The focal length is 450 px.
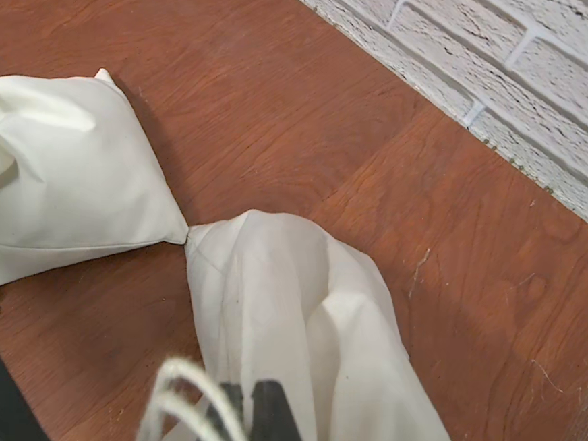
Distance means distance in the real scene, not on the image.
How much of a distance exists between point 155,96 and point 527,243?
0.395 metres

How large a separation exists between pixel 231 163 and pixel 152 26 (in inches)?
8.21

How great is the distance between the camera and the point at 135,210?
0.345 m

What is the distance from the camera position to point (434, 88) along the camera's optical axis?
546 mm

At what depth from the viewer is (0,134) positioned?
1.033ft

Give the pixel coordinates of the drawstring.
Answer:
(188, 400)

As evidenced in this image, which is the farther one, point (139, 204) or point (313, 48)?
point (313, 48)

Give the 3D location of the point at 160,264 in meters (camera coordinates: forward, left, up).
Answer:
(0.369, 0.111, -0.032)

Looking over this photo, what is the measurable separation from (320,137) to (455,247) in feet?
0.535

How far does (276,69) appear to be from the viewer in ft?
1.694

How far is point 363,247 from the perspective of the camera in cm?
42.2

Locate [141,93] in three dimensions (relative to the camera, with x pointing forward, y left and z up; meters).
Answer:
(0.452, 0.161, 0.125)

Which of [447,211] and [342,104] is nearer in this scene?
[447,211]

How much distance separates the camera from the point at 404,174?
18.80 inches

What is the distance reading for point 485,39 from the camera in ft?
1.565

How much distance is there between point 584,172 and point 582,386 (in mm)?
200

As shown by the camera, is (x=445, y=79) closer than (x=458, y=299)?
No

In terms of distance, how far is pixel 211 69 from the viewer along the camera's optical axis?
1.617ft
